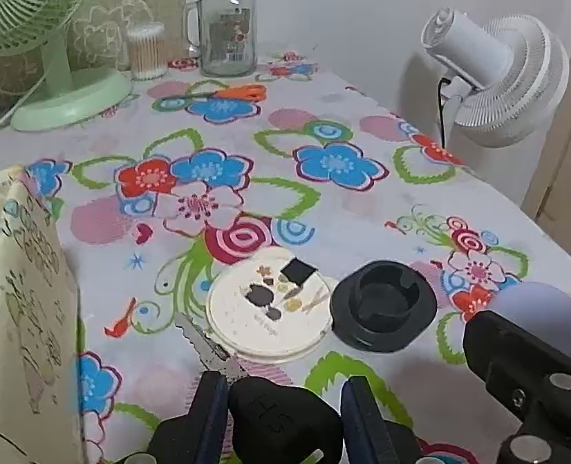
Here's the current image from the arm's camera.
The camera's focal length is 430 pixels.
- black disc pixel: (383, 303)
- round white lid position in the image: (268, 303)
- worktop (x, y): (343, 206)
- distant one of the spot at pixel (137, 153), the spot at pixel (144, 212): spot at pixel (137, 153)
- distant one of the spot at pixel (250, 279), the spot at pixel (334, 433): spot at pixel (250, 279)
